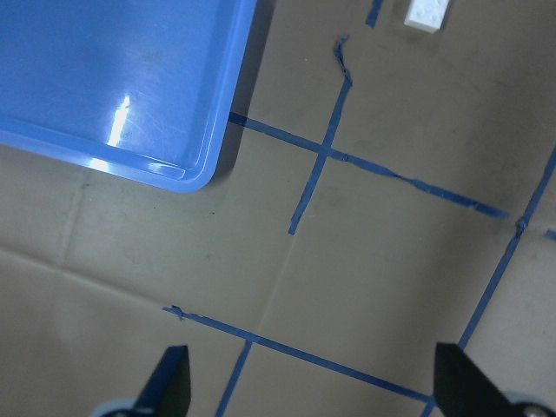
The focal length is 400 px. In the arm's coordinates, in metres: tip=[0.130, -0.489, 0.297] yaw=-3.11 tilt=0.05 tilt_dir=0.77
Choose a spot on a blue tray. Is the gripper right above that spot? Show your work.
Blue tray: at (118, 87)
Spot straight below the gripper: (301, 225)
Gap right in the image ≈ -0.199 m
Gap up in the image ≈ 0.156 m
Image right, in the arm's axes = (cos(yaw), sin(yaw)) = (cos(-3.11), sin(-3.11)) = (-1.000, -0.032)
Image up, in the arm's axes = (-sin(yaw), cos(yaw)) = (0.032, -1.000)
Move = gap right · image right + gap up · image up = -0.199 · (-1.000, -0.032) + 0.156 · (0.032, -1.000) = (0.204, -0.150) m
Goal = tip + move = (0.130, -0.489) + (0.204, -0.150) = (0.334, -0.639) m
Distance to move = √(0.204² + (-0.150)²) = 0.253 m
Lined up (within 0.02 m)? 0.253 ≥ 0.02, so no
